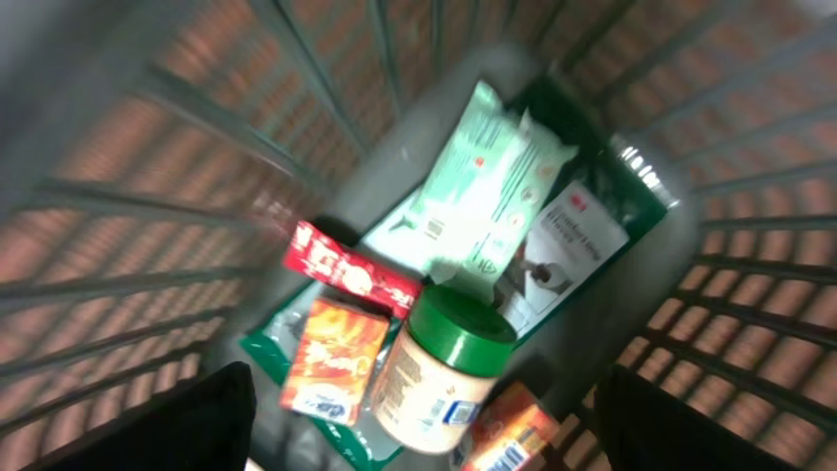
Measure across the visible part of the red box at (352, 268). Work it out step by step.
True size ≈ 2.8 cm
Edge pixels: (341, 290), (360, 254)
Size in the image = √((360 - 341)² + (290 - 254)²) = 41 px
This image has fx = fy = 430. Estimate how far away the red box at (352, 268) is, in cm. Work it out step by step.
Depth = focal length · true size / size in the image = 430 · 2.8 / 41 = 29.4 cm
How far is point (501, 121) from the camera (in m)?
0.293
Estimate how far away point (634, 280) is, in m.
0.320
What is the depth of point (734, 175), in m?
0.269
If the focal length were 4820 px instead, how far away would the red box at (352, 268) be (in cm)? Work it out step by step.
Depth = focal length · true size / size in the image = 4820 · 2.8 / 41 = 329.2 cm
